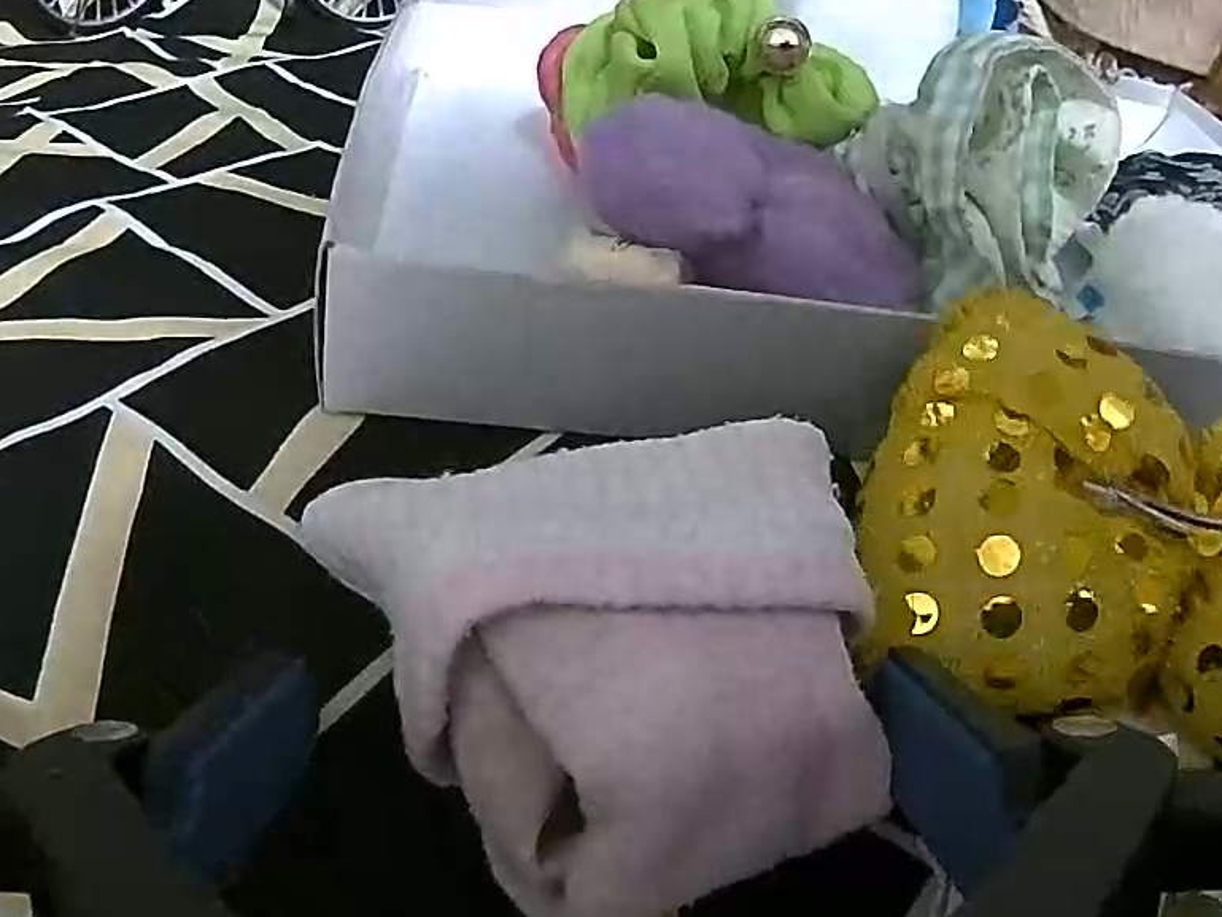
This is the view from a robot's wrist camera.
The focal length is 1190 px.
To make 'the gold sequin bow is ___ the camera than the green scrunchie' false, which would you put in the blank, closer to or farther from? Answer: farther from
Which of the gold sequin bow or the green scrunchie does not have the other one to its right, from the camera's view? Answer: the gold sequin bow
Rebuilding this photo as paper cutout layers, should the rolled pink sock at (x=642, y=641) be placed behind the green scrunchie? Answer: no
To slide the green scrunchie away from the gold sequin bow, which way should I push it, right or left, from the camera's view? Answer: left
